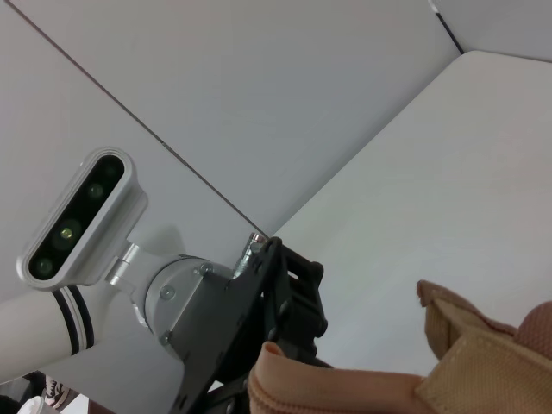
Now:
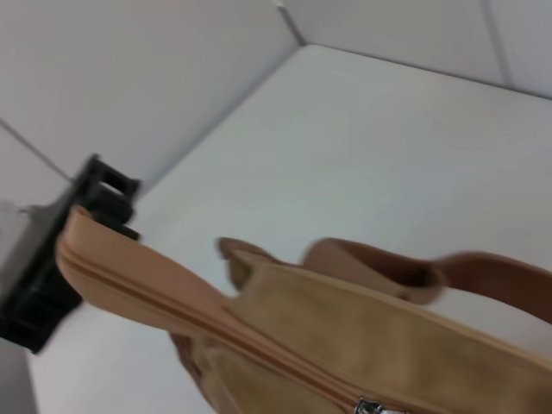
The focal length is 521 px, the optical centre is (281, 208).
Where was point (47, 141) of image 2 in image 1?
[212, 164]
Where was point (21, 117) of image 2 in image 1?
[190, 142]
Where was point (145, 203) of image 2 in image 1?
[301, 226]
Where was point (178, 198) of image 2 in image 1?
[335, 223]
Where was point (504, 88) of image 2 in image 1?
out of view
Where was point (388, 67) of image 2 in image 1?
out of view
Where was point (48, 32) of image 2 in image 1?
[218, 59]
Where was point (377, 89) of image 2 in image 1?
out of view
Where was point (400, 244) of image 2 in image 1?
out of view
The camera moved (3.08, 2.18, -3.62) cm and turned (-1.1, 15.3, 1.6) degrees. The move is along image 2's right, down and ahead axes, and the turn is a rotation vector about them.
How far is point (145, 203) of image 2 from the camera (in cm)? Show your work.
Match in image 1: (301, 226)
Lens distortion: small
With the camera's turn undone = (301, 226) rotated by (1.1, -15.3, -1.6) degrees = (160, 218)
Disparity in x = 160 - 145 = 15 px
Pixels from centre = 160 - 281 = -121 px
Depth = (focal length * move right - pixels from centre * move ahead) / disparity = (521 * 3.08 - (-121) * (-3.62)) / 15 = (1604.68 - 438.02) / 15 = 1166.66 / 15 = 77.8 cm
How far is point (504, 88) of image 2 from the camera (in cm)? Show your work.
Match in image 1: out of view, so can't triangulate
Depth by eye: about 54.1 cm
